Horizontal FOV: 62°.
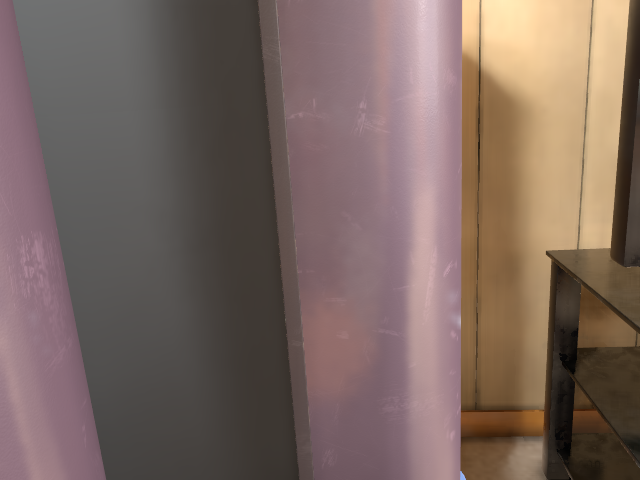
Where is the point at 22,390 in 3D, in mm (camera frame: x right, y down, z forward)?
(-58, 29, 104)

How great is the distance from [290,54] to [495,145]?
1116mm

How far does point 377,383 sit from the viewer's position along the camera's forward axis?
7.82 inches

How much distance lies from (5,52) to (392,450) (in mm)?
181

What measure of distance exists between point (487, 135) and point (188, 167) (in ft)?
3.663

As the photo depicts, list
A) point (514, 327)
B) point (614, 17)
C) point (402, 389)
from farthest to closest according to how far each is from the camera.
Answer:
point (514, 327), point (614, 17), point (402, 389)

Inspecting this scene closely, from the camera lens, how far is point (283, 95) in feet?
0.567

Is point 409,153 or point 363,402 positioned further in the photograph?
point 363,402

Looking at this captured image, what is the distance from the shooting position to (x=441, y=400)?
209 millimetres

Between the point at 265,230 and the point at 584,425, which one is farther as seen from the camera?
the point at 584,425

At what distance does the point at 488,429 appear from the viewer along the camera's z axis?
53.99 inches

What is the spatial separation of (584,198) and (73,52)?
4.084 feet

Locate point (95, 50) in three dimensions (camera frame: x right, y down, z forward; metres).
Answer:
(-0.074, -0.062, 0.175)

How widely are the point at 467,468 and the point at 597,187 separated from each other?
724mm

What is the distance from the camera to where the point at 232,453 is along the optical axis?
0.211 meters

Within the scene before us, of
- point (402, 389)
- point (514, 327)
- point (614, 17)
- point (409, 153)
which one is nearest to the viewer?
point (409, 153)

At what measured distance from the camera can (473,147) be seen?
1204 millimetres

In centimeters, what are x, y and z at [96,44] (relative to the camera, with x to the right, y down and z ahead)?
(-7.3, -6.4, 17.4)

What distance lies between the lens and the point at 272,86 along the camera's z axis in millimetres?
172

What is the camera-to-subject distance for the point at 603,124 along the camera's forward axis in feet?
3.836

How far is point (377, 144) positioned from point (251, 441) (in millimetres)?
125

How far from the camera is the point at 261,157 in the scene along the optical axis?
180 millimetres

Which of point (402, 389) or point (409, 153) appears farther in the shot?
point (402, 389)
